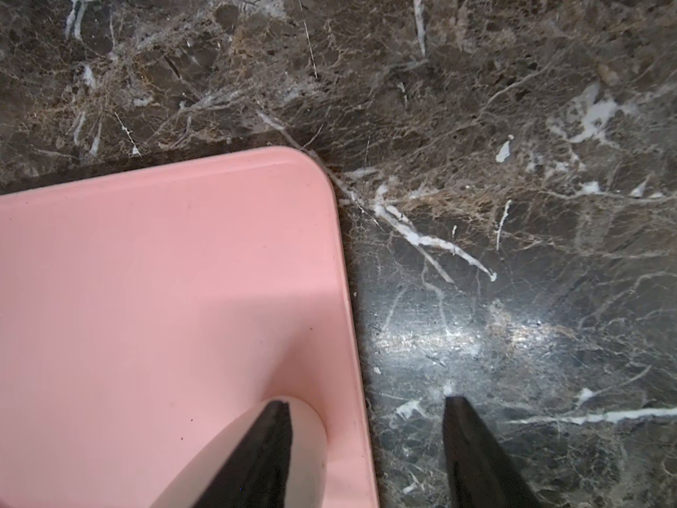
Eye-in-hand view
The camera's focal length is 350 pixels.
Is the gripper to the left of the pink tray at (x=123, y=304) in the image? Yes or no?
No.
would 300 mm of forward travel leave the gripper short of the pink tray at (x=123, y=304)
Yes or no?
No.
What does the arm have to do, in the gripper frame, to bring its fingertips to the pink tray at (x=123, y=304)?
180 mm left, then 84 mm down, then 147 mm forward.
